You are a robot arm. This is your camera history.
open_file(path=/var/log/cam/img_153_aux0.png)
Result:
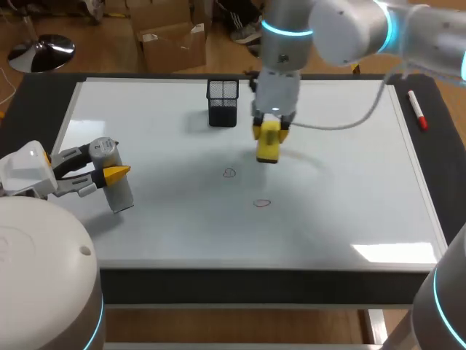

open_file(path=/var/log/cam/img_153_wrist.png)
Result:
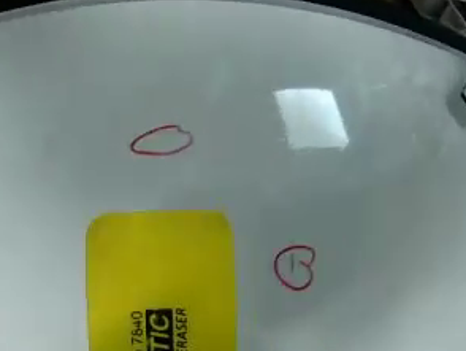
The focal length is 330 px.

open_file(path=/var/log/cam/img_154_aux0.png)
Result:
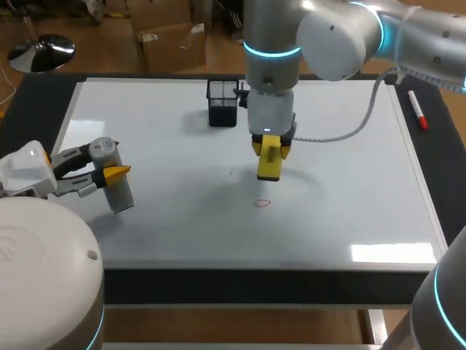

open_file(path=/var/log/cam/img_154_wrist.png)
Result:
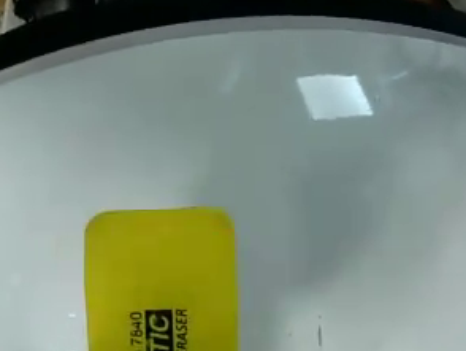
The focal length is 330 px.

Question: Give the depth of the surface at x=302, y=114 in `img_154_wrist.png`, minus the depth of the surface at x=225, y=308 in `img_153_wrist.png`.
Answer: 143 mm

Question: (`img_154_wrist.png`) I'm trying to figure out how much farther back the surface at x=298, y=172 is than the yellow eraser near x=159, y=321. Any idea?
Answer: about 135 mm

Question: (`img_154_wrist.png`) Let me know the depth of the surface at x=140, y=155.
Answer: about 209 mm

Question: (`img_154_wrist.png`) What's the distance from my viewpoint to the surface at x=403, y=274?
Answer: about 211 mm

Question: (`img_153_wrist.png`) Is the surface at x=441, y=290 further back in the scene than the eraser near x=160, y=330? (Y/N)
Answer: Y

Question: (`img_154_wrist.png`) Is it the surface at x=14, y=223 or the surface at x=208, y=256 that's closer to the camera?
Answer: the surface at x=208, y=256

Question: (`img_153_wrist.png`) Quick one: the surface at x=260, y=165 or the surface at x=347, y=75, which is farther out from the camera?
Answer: the surface at x=347, y=75

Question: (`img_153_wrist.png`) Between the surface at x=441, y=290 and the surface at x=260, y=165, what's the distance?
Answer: about 182 mm

